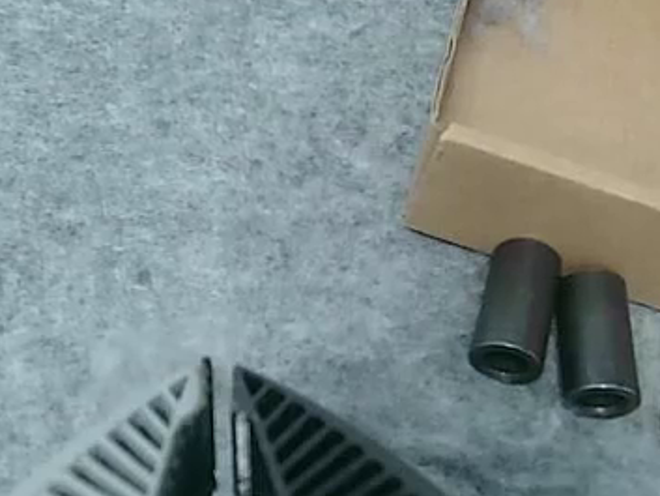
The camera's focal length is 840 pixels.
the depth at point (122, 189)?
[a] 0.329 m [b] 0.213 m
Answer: [b] 0.213 m
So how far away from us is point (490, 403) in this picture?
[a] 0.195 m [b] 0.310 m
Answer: [a] 0.195 m
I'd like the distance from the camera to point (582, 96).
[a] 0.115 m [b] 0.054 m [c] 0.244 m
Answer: [c] 0.244 m
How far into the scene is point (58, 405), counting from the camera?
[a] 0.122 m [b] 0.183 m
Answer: [b] 0.183 m
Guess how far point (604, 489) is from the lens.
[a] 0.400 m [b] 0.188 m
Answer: [b] 0.188 m
